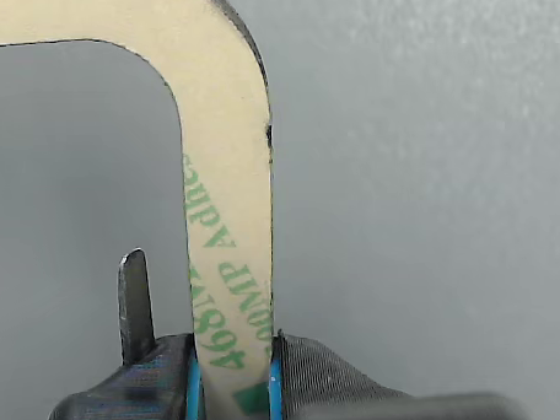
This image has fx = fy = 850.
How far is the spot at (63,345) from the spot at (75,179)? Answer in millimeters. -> approx. 53mm
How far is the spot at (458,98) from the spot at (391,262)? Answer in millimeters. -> approx. 49mm
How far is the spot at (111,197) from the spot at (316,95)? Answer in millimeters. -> approx. 61mm
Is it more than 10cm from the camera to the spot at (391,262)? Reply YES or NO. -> YES
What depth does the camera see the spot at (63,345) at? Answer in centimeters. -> approx. 24.3cm
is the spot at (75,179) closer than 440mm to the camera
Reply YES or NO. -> YES
